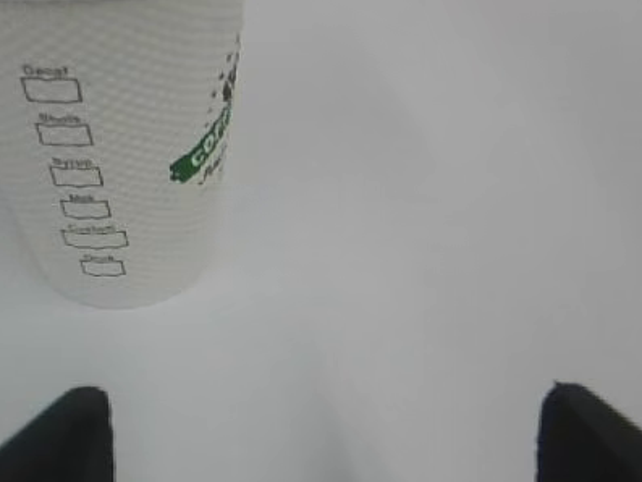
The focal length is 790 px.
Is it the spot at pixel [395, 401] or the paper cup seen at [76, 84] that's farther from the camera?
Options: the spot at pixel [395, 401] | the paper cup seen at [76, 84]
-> the spot at pixel [395, 401]
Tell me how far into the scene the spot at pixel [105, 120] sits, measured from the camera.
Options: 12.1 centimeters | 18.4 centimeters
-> 18.4 centimeters
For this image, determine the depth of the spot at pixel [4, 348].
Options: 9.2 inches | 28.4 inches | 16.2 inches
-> 9.2 inches
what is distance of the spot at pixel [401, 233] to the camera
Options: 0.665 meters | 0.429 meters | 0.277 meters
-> 0.277 meters
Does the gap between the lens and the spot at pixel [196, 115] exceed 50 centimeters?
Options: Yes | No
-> No
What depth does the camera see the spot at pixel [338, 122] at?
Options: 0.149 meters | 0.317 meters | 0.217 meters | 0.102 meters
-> 0.317 meters
